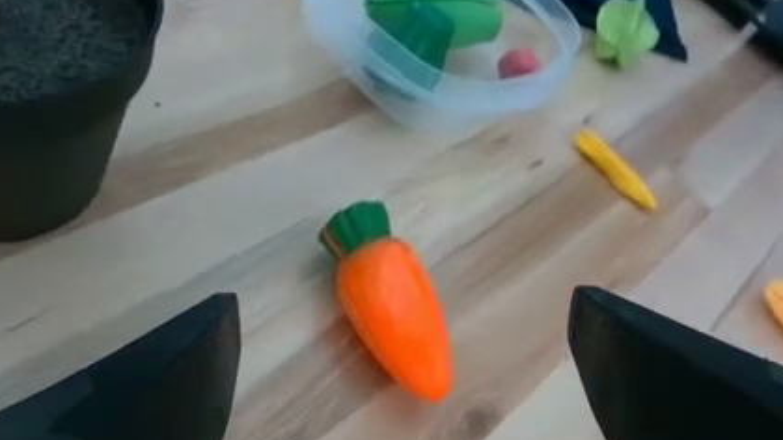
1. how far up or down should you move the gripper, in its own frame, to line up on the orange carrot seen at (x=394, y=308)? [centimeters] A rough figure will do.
Down: 7 cm.
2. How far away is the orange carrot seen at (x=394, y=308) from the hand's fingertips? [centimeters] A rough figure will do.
14 cm.
